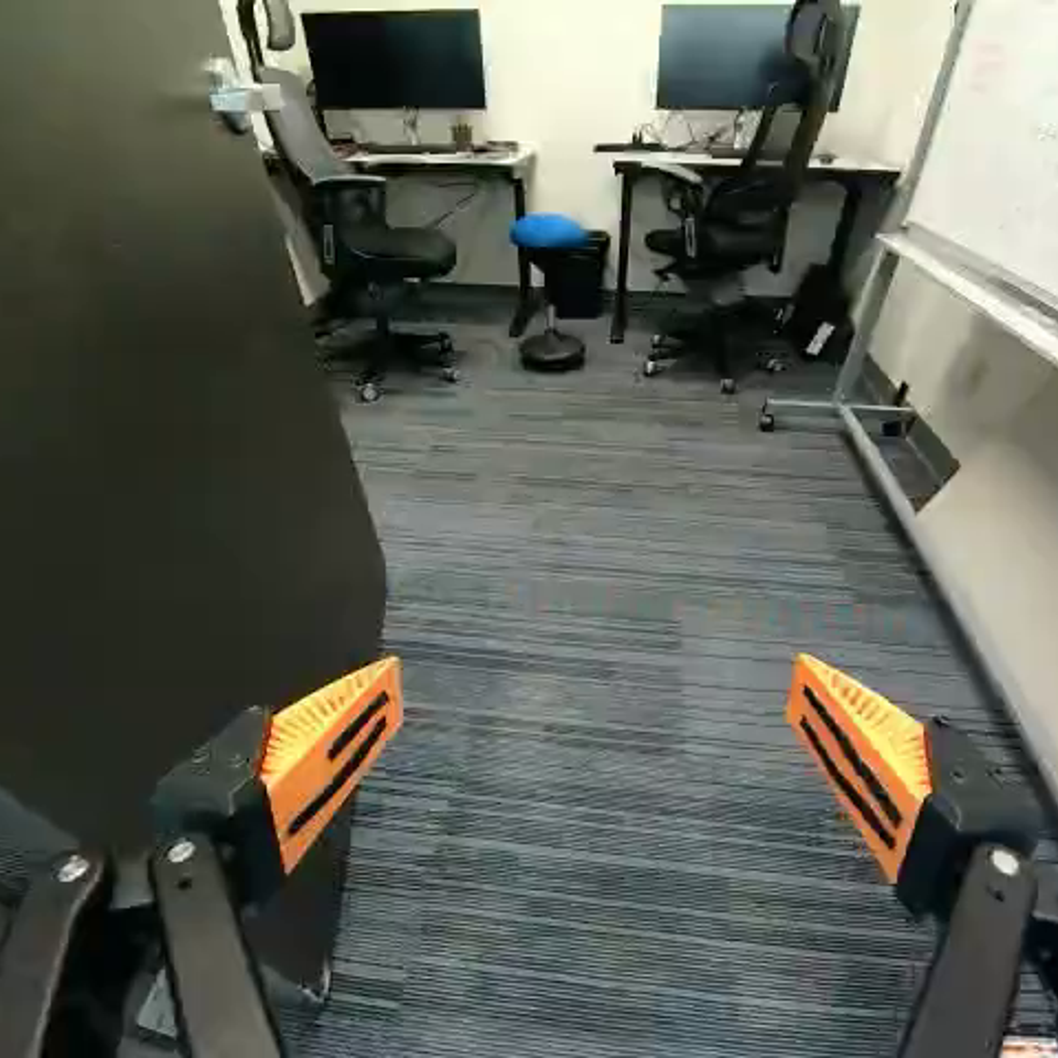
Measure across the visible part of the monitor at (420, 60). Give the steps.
Physical span ≈ 78.6 cm
Edge pixels: (311, 60), (481, 60)
Span in pixels = 481 − 311 = 170 px
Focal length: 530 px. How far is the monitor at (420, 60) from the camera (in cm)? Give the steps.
Distance = focal length × physical span / span in pixels = 530 × 78.6 / 170 = 245.0 cm
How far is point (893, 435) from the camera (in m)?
2.04
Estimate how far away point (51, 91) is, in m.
0.38
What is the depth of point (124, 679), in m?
0.43
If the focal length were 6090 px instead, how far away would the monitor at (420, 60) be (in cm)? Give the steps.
Distance = focal length × physical span / span in pixels = 6090 × 78.6 / 170 = 2815.7 cm
